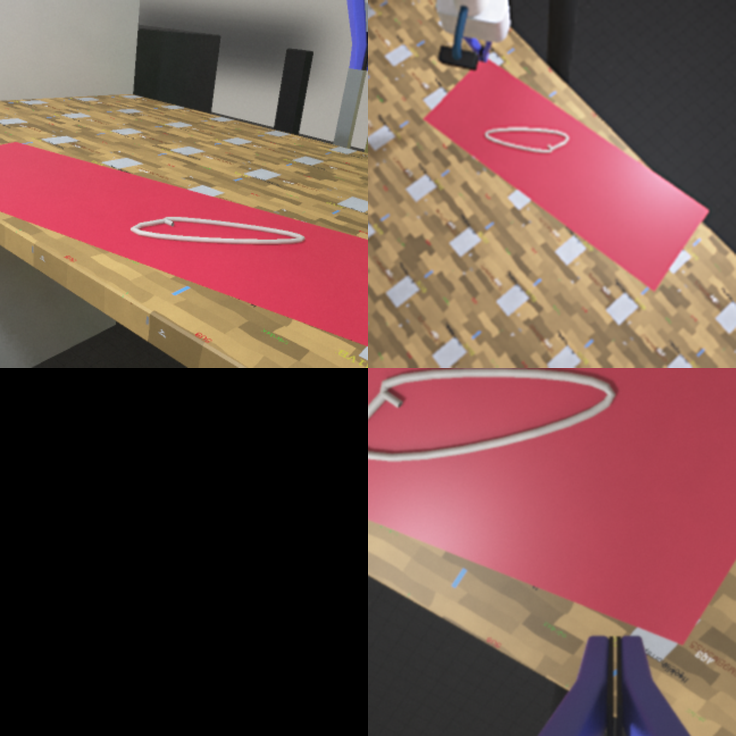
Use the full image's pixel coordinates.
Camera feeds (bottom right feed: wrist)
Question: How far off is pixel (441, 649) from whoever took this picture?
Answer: around 1433 millimeters

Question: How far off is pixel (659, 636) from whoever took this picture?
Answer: around 367 millimeters

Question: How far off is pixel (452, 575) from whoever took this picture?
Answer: around 372 millimeters

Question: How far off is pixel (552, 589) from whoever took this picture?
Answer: around 364 millimeters

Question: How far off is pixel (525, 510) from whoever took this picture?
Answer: around 339 millimeters

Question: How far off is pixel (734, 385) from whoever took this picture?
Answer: around 278 millimeters

